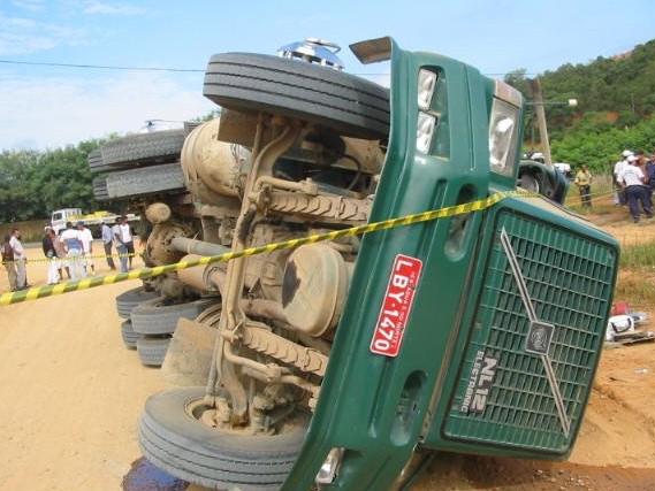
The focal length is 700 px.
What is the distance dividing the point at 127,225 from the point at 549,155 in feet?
42.5

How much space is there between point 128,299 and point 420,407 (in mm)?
5700

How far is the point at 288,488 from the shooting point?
2652 millimetres

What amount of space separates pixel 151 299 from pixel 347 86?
15.8ft

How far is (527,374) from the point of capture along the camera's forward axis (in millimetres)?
2775

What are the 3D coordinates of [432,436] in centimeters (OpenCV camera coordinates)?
(39, 71, 257)

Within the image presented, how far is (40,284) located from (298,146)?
15.6m

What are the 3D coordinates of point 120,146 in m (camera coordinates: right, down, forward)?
(-1.71, -0.82, 5.77)

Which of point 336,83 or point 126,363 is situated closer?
point 336,83

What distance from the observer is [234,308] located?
3.39 meters

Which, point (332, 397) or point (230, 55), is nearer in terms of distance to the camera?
point (332, 397)

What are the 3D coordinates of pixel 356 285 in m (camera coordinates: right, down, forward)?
(0.10, 0.14, 2.45)

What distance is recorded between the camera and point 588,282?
2940mm

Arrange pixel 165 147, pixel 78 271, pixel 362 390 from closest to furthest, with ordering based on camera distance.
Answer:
pixel 362 390, pixel 165 147, pixel 78 271

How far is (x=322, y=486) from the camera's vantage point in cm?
263

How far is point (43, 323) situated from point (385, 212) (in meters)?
8.16

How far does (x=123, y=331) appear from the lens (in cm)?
699

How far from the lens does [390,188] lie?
8.11ft

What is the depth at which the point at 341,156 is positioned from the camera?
3.70 meters

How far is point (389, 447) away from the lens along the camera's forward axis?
8.19 feet

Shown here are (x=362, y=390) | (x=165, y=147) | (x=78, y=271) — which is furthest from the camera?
(x=78, y=271)

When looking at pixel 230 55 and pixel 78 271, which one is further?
pixel 78 271

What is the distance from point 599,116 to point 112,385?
36.8m
